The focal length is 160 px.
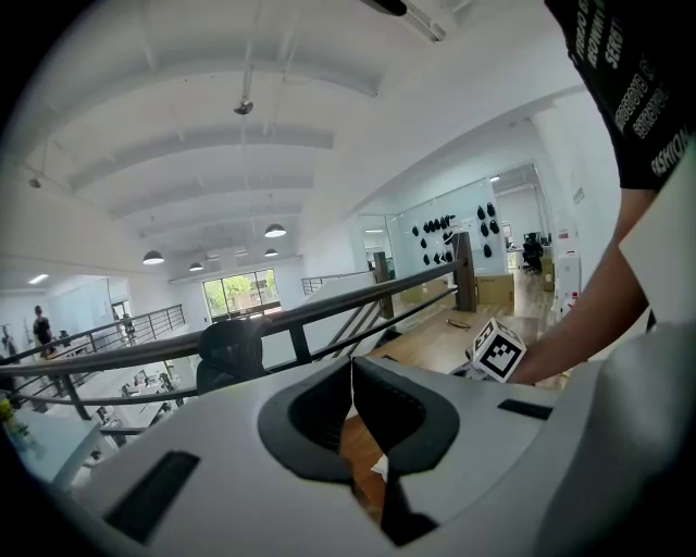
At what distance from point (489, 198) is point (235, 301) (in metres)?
7.299

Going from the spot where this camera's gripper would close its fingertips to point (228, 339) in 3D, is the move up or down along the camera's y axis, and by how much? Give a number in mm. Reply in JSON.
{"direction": "down", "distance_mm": 140}

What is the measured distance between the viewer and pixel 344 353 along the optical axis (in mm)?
2279

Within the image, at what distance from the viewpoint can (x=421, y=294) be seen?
12.164 ft

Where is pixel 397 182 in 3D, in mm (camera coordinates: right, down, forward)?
(651, -1329, 2058)

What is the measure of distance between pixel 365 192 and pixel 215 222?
13.765 feet

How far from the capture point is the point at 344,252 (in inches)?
151.70

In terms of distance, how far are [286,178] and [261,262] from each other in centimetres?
288.4

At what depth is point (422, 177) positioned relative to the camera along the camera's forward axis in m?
2.896

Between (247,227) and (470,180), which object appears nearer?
(470,180)

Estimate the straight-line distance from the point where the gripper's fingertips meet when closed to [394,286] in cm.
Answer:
84.6

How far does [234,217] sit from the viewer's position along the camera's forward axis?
3.976m

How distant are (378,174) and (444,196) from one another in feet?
6.305

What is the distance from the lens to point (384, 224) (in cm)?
426.6

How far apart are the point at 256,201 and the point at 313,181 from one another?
1.707m

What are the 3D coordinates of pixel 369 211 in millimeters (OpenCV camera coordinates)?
(457, -1627, 3873)

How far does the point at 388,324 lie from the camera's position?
0.912 meters

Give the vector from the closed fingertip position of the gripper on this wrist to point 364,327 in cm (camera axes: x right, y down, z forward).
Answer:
(21.4, 73.8, 239.5)

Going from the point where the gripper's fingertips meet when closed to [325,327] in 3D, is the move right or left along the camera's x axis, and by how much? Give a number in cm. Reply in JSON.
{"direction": "left", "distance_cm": 34.7}

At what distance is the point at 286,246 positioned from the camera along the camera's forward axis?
5494 mm

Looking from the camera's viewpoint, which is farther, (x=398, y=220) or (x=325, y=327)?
(x=398, y=220)

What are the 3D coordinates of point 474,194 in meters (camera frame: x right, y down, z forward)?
(2.384, -1.607, 2.525)

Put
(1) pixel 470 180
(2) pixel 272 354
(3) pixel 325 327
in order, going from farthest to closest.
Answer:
1. (1) pixel 470 180
2. (3) pixel 325 327
3. (2) pixel 272 354

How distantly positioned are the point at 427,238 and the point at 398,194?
4.168 ft

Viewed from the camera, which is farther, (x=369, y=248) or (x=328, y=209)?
(x=369, y=248)

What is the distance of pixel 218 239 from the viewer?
4587mm

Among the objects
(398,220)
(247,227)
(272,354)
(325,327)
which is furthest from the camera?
(247,227)
